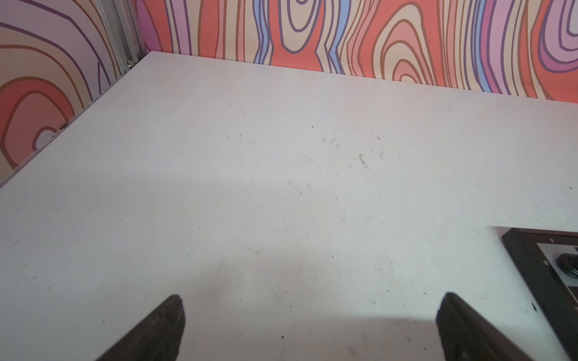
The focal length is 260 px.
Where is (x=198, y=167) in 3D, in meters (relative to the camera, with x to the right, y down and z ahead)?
(-0.085, -0.012, 0.253)

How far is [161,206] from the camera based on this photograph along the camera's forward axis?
0.727 feet

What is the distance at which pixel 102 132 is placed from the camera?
0.277 meters

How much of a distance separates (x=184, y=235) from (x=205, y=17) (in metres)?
0.358

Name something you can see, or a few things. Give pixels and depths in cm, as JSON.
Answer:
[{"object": "board", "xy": [542, 289], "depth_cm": 17.9}]

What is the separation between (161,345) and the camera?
0.091m

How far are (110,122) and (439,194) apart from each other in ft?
1.162

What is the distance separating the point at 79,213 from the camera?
8.36 inches

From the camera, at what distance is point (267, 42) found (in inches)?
16.98

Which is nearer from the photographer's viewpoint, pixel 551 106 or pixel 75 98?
pixel 75 98

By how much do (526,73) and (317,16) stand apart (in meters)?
0.406

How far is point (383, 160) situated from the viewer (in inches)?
11.03

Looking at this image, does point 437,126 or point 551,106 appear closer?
point 437,126

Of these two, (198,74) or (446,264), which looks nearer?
(446,264)

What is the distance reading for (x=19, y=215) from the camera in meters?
0.208

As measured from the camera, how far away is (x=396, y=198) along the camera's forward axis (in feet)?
0.796

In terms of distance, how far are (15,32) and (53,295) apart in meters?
0.274

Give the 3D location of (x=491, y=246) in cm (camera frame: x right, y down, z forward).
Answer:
(17.6, 5.4, 21.3)
